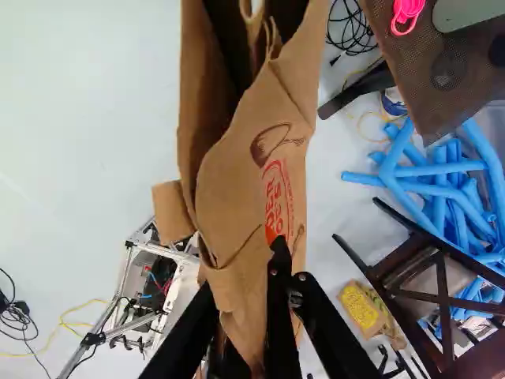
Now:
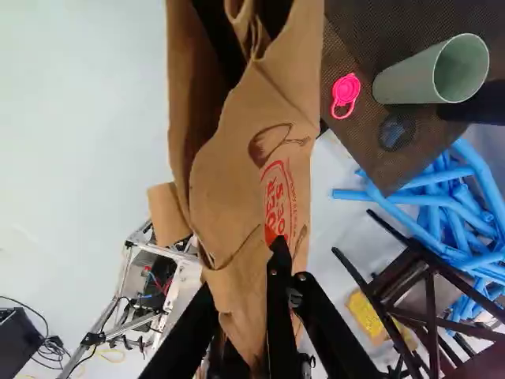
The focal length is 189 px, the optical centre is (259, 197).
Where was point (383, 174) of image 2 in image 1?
[428, 117]
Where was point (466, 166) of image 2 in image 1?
[478, 160]
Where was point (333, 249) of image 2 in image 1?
[334, 235]
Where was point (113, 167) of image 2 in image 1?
[112, 114]
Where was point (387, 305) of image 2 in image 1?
[391, 289]
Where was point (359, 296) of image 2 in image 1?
[353, 289]
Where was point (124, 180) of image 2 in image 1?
[122, 130]
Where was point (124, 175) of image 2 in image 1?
[123, 124]
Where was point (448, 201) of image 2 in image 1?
[456, 194]
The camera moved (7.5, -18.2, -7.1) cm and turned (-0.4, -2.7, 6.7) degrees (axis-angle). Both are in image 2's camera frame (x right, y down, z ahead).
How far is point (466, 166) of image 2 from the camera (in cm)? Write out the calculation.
In image 1: (478, 160)
Lens distortion: too large to triangulate
Depth: about 100.0 cm
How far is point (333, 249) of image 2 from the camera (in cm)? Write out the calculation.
In image 1: (334, 235)
Lens distortion: small
Without the rotation = (334, 235) rotated by (0.4, 2.7, -6.7) degrees = (348, 225)
Parallax in y = 225 - 249 = -24 px
Pixels from centre = 225 - 197 = 28 px
Depth = (focal length * move down - pixels from centre * move ahead) / parallax = (189 * (-18.2) - 28 * (-7.1)) / (-24) = (-3439.8 - (-198.8)) / (-24) = -3241 / (-24) = 135.0 cm
